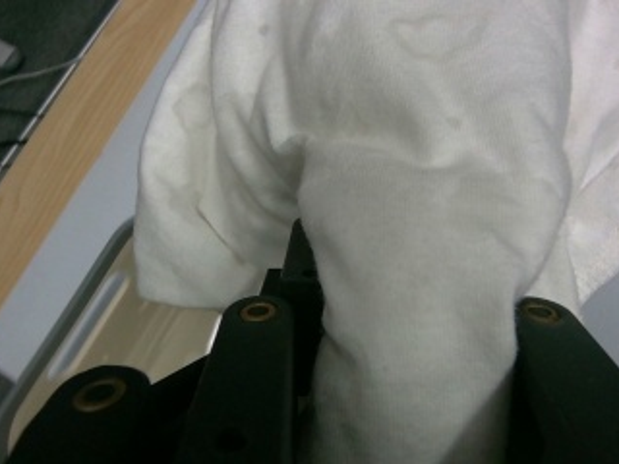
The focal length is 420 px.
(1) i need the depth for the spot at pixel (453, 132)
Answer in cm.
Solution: around 8.1 cm
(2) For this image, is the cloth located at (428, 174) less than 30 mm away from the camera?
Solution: no
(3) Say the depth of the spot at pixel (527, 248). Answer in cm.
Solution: around 7.5 cm
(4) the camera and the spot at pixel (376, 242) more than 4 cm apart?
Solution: yes
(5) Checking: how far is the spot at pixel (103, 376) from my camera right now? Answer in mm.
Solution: around 65 mm
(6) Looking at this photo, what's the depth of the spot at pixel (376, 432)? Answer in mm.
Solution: around 66 mm
